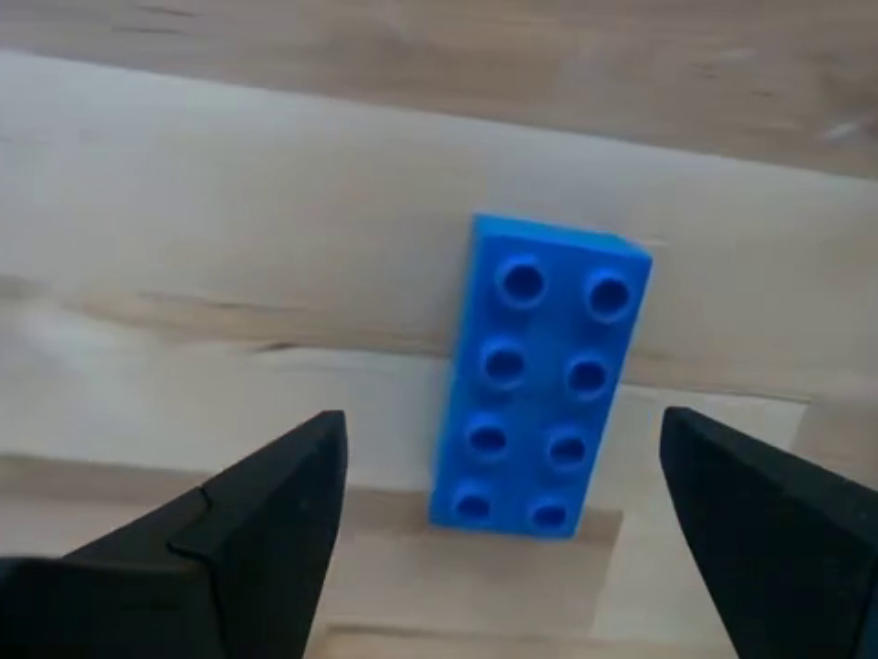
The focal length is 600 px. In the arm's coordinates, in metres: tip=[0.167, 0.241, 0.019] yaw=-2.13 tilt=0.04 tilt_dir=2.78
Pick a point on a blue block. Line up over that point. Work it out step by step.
Blue block: pixel (544, 374)
Going straight down, the gripper lands at: (502, 384)
Error right in the image: about 0.010 m
Error up in the image: about 0.001 m
Image right, in the arm's axes = (cos(yaw), sin(yaw)) = (cos(-2.13), sin(-2.13)) = (-0.531, -0.848)
Image up, in the arm's axes = (-sin(yaw), cos(yaw)) = (0.848, -0.531)
Move = error right * image right + error up * image up = 0.010 * (-0.531, -0.848) + 0.001 * (0.848, -0.531) = (-0.004, -0.009) m
Target = tip + move = (0.167, 0.241) + (-0.004, -0.009) = (0.163, 0.232) m
Distance to move = sqrt((-0.004)^2 + (-0.009)^2) = 0.010 m
Lined up before moving (within 0.02 m)? 0.010 < 0.02, so yes
